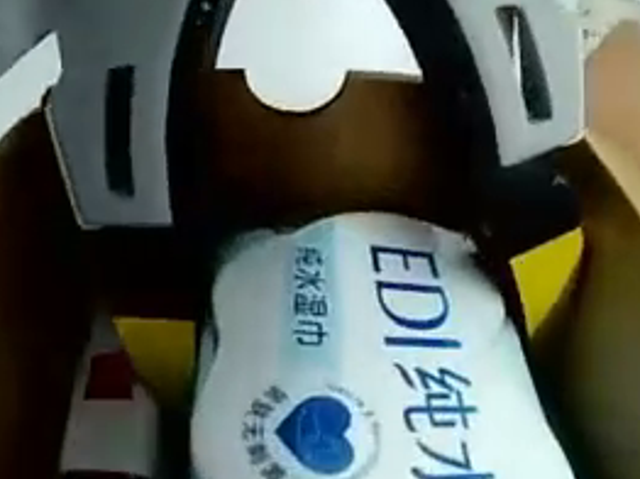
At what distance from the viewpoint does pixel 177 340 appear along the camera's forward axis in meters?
0.116

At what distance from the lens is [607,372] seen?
0.100 metres

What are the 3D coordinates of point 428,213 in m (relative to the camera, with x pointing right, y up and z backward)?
(0.035, 0.009, -0.164)

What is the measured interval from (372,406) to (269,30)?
398 mm

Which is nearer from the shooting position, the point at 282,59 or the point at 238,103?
the point at 238,103

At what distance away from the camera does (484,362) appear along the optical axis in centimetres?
10.4

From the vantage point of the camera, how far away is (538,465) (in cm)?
8.5

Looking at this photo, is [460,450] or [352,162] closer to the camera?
[460,450]

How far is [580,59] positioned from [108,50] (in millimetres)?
96

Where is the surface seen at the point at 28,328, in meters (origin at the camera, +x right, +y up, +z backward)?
(-0.083, -0.022, -0.127)

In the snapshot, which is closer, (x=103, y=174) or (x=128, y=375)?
(x=103, y=174)

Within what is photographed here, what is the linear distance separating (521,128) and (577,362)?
2.35 inches

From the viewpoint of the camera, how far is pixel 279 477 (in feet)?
0.263

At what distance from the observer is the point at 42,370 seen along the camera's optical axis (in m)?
0.132

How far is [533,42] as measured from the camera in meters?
0.094

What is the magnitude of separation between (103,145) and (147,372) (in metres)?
0.057

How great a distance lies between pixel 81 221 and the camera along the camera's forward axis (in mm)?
104

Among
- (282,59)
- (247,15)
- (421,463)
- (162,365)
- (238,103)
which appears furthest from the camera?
(247,15)

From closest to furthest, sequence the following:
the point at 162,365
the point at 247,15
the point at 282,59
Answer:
the point at 162,365 → the point at 282,59 → the point at 247,15

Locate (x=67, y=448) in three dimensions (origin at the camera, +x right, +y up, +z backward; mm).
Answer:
(-68, -52, -116)

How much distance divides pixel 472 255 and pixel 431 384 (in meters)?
0.046

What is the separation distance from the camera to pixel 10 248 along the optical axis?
11.9 cm

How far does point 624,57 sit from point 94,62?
0.143 m
